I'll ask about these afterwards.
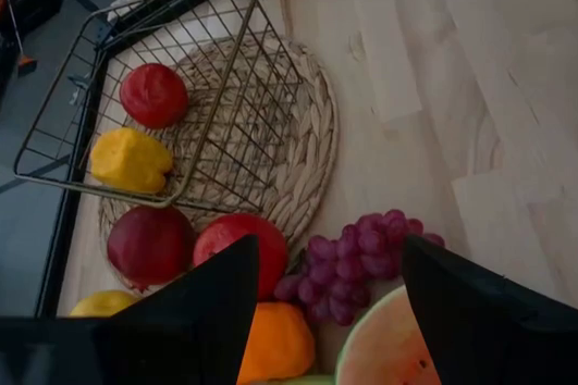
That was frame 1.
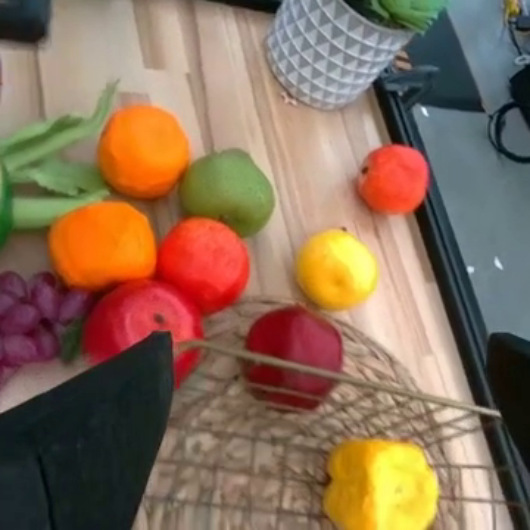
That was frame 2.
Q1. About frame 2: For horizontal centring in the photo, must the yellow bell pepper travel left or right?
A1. left

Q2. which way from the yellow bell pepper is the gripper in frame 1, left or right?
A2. right

